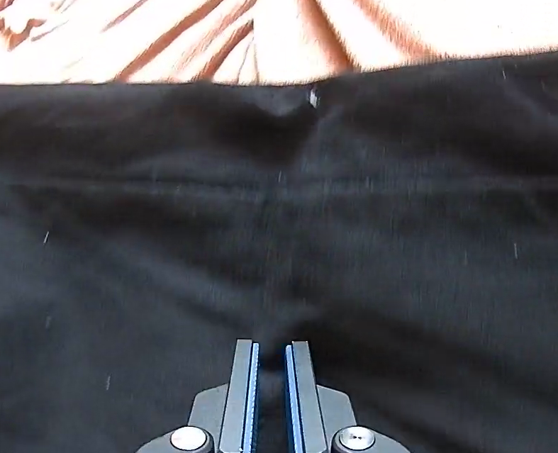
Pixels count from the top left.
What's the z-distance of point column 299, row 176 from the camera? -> 0.150 m
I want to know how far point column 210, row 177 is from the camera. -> 0.155 m
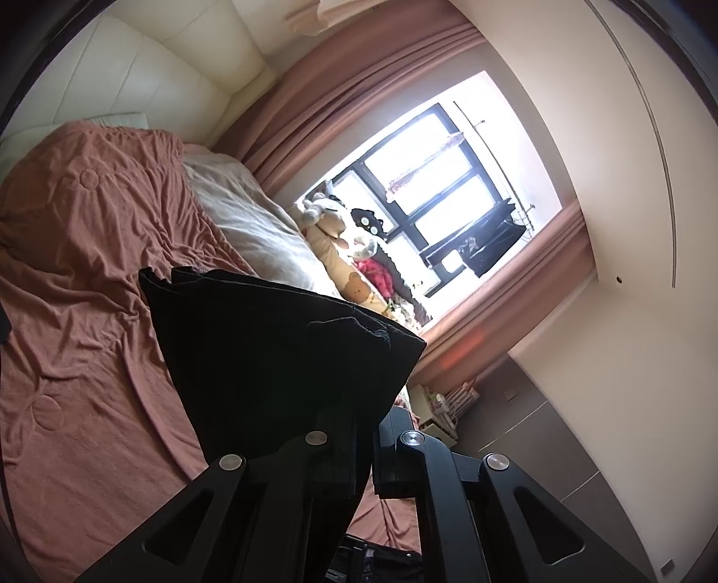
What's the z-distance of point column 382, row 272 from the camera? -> 1.870 m
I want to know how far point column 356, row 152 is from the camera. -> 1.395 m
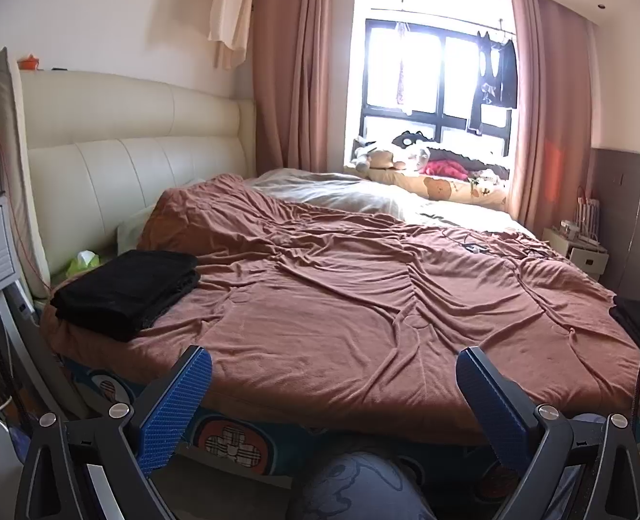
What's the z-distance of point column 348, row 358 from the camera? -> 0.464 m
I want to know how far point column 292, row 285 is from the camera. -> 0.724 m
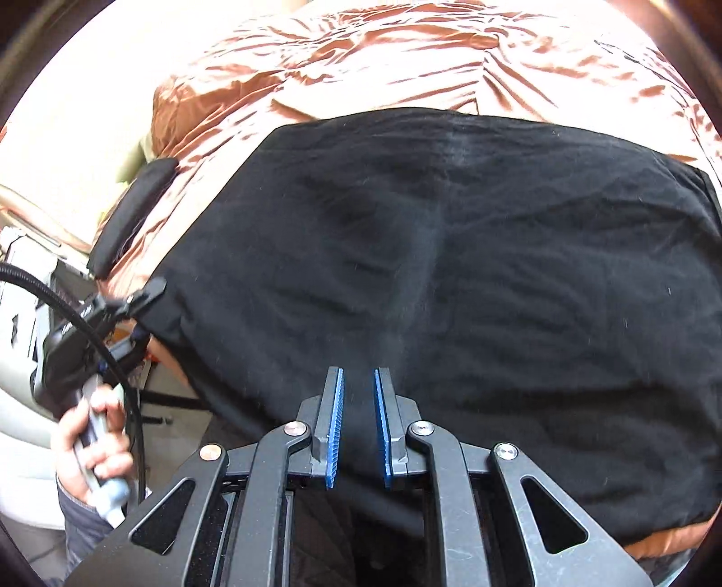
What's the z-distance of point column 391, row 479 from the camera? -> 0.066 m
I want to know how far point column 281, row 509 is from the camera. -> 0.050 m
